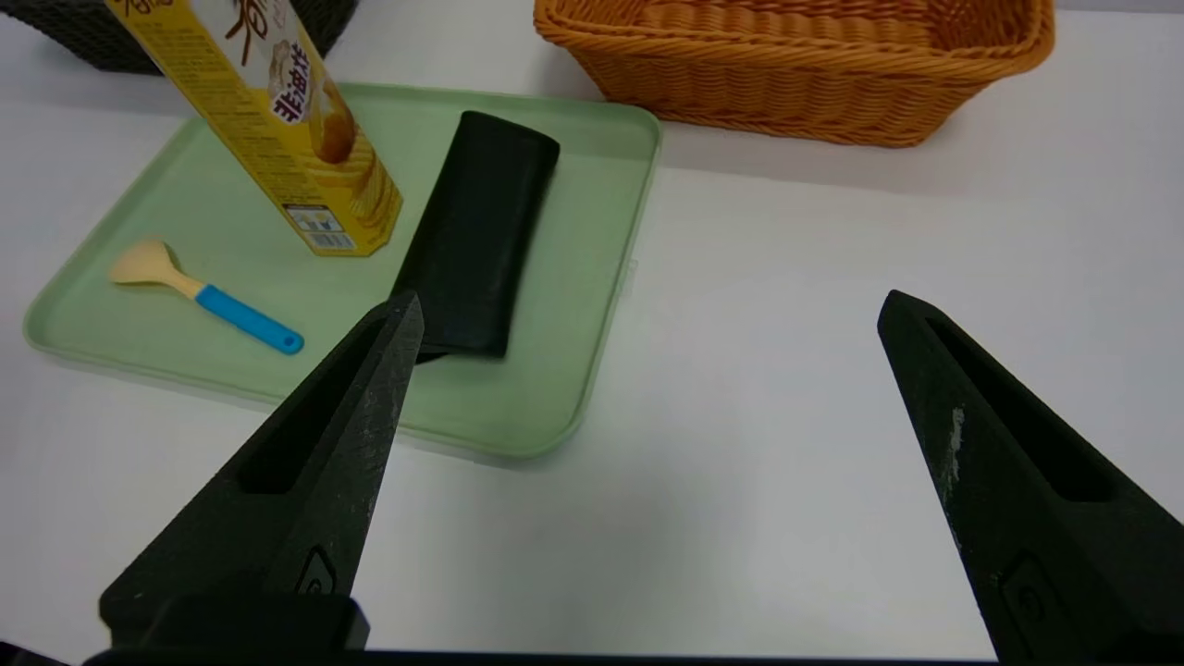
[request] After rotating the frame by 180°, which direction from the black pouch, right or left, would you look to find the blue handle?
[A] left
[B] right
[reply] [B] right
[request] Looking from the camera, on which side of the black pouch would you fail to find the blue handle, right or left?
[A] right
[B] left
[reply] [A] right
